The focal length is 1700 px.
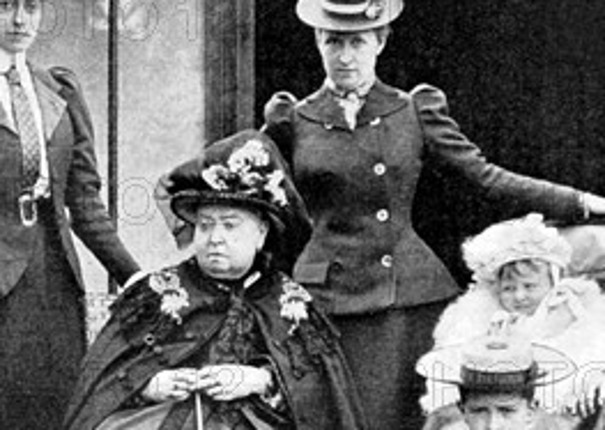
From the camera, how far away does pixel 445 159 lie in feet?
19.0

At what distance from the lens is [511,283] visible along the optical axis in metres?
5.49

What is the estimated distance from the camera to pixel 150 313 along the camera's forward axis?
5264 millimetres

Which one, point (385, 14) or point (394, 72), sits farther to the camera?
point (394, 72)

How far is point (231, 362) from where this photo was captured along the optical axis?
17.1 feet

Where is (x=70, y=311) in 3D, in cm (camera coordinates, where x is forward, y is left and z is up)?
(553, 76, -32)

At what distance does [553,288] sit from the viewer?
18.2 feet

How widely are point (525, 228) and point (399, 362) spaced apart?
0.59 m

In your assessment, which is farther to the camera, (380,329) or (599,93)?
(599,93)

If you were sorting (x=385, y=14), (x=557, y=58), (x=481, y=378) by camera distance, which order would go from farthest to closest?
(x=557, y=58) → (x=385, y=14) → (x=481, y=378)

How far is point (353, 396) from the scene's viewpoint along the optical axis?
17.5 ft

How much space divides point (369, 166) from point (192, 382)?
100 centimetres

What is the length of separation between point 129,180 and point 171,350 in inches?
81.3

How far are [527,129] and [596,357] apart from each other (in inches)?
164

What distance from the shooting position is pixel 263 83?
8775 mm

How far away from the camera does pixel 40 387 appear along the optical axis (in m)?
5.47

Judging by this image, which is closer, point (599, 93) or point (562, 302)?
point (562, 302)

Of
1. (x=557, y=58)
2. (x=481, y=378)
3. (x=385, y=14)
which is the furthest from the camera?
(x=557, y=58)

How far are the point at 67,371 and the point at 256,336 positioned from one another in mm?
673

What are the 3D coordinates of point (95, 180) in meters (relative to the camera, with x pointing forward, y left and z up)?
(5.71, 0.70, 0.12)

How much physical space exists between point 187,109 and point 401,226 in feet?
6.09

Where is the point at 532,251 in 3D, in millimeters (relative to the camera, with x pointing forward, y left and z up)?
(5439, -720, -117)

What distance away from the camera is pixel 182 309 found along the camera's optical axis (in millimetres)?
5250
